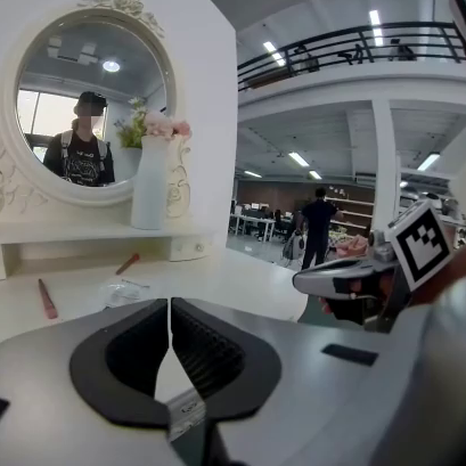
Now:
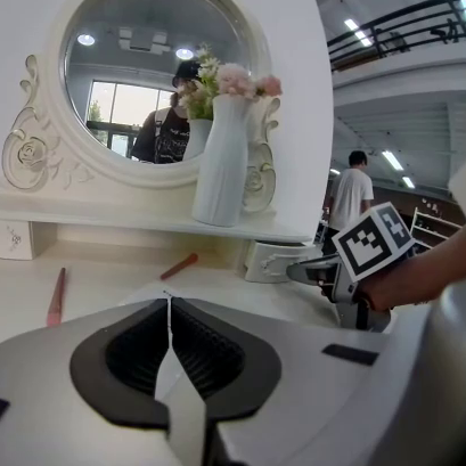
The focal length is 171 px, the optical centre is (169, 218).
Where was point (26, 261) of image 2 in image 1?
[0, 281]
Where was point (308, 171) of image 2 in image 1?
[215, 180]
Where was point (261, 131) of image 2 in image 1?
[177, 156]
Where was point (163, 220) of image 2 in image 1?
[112, 230]
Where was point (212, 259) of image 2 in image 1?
[150, 254]
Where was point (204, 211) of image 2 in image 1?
[140, 220]
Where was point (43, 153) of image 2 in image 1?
[0, 181]
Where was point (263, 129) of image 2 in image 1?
[179, 154]
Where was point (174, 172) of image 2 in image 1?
[114, 193]
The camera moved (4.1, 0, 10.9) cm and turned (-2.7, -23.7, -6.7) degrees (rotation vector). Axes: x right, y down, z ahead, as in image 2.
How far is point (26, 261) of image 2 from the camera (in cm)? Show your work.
Same point in image 1: (0, 281)
Lens distortion: too large to triangulate
Depth by eye ~ 24.1 cm
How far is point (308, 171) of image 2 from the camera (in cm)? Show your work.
Same point in image 1: (215, 180)
Lens distortion: too large to triangulate
Depth by eye ~ 44.5 cm
